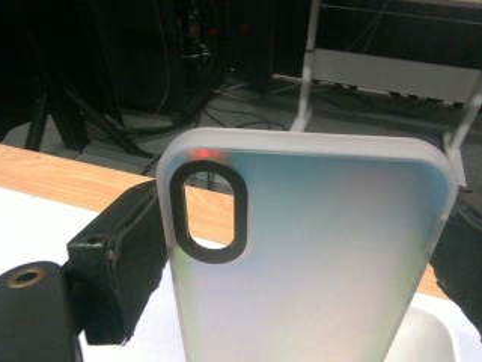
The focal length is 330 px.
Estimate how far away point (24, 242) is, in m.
0.368
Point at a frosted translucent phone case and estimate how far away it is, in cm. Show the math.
Position in the image: (298, 296)
Endpoints: (167, 245), (433, 245)
Apparent size = 433 - 167 = 266 px
True size ≈ 6.4 cm
Distance from the camera = focal length · true size / apparent size = 330 · 6.4 / 266 = 7.9 cm
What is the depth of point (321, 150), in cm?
6.8
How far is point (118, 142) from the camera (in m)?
1.477
